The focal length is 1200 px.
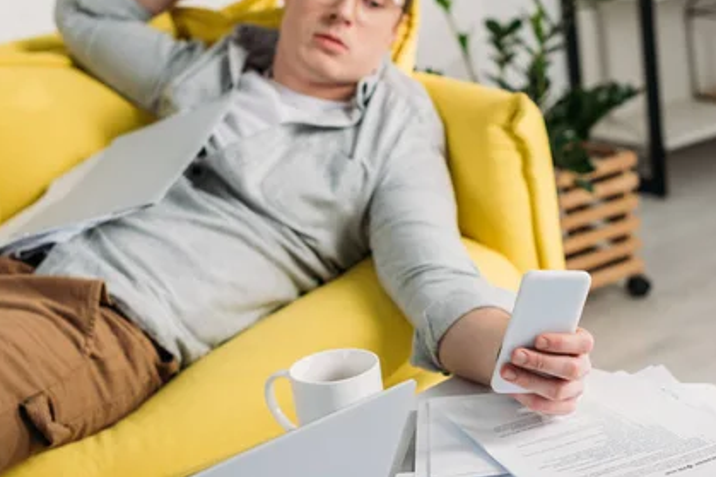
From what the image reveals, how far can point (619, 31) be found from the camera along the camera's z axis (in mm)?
3750

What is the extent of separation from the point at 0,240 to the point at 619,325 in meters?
1.37

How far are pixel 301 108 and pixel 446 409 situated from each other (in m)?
0.80

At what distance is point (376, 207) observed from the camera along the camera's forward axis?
5.64 feet

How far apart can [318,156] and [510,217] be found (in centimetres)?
30

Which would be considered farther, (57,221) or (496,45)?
(496,45)

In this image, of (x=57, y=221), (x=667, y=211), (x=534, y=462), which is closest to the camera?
(x=534, y=462)

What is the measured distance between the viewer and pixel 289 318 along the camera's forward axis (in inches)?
66.1

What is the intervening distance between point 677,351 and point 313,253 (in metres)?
0.95

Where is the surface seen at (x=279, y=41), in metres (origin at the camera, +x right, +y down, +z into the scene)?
(-0.13, -0.32, 1.95)

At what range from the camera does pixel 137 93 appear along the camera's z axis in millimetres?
2057

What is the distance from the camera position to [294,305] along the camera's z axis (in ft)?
5.68

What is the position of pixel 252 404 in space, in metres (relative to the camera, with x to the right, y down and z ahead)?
(-0.14, 0.21, 1.55)

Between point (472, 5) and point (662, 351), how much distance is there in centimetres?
137

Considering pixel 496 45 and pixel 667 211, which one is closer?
pixel 496 45

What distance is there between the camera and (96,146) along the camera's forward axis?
2.06m

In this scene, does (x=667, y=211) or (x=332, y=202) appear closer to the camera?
(x=332, y=202)

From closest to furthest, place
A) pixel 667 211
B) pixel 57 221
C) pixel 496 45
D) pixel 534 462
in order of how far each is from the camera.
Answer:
1. pixel 534 462
2. pixel 57 221
3. pixel 496 45
4. pixel 667 211

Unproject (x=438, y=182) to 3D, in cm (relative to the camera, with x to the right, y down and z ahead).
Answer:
(12, -8, 176)

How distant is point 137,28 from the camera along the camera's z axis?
6.85 feet

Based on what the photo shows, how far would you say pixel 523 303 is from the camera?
1.06 metres

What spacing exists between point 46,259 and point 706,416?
1.00m

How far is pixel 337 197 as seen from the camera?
1.76 metres
